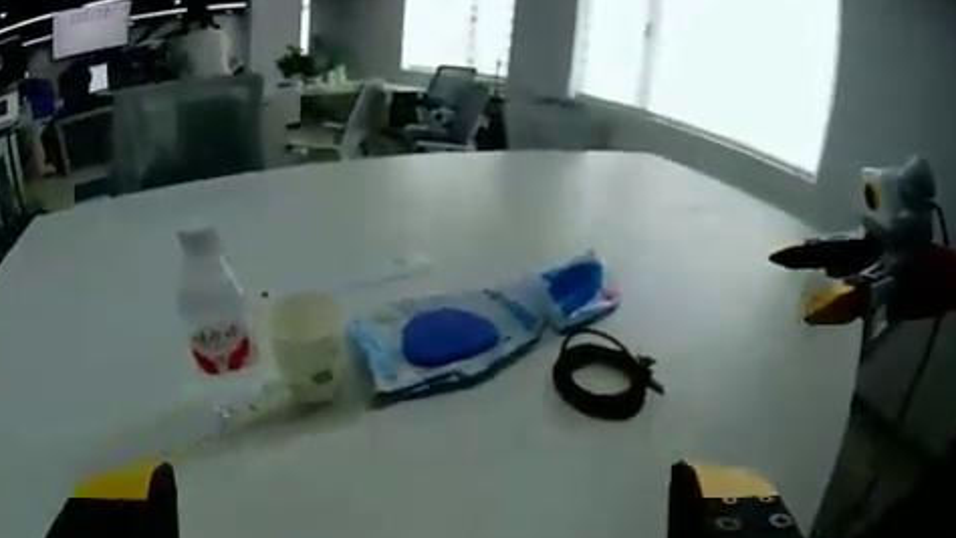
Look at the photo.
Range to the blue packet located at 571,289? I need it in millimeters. Somewhere near 505 millimeters.
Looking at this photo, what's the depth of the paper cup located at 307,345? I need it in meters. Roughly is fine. Approximately 0.32 meters.
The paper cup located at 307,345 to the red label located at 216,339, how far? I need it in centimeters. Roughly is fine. I'd say 7 centimeters.
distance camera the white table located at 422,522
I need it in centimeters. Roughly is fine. 26 centimeters from the camera.
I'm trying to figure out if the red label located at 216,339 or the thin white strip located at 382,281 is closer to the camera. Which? Going with the red label.
